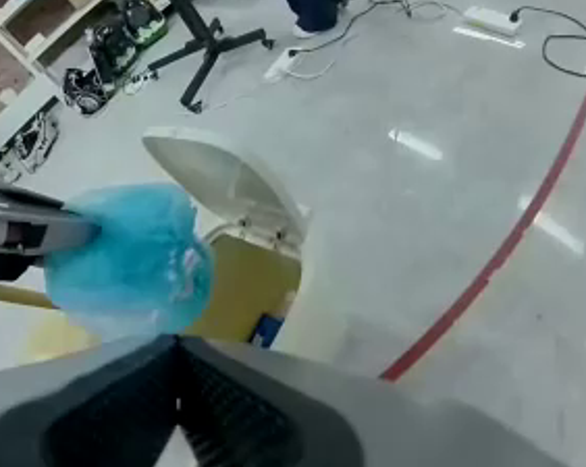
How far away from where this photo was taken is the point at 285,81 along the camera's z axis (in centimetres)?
129.0

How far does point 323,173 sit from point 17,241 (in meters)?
0.920

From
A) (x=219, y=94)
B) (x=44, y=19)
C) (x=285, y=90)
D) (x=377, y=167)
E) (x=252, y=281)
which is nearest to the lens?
(x=252, y=281)

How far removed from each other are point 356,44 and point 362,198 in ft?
2.530

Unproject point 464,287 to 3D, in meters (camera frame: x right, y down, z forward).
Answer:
(0.395, 0.127, 0.745)

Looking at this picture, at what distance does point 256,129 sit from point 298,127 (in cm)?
17.5

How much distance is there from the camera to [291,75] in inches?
50.96

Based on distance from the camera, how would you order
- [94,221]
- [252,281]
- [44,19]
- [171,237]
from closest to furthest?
[94,221] → [171,237] → [252,281] → [44,19]

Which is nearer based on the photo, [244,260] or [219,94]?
[244,260]

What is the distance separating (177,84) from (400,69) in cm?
122.0

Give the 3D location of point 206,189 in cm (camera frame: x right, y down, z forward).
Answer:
(-11.3, -5.8, 40.9)

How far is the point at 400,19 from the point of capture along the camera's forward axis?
1243 millimetres

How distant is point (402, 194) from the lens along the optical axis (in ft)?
2.950

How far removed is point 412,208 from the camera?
0.872 meters

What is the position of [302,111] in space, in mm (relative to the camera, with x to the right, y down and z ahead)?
(52, -459, 1172)

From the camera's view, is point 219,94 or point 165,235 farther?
point 219,94

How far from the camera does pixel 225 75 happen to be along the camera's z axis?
4.853ft

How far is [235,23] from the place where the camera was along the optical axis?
176.3 centimetres

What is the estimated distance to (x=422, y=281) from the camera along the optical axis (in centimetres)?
78.3

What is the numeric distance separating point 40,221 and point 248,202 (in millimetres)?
263

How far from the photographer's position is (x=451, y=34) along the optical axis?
110.8 cm

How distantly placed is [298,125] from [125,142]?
3.331 feet

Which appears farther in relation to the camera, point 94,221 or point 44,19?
point 44,19
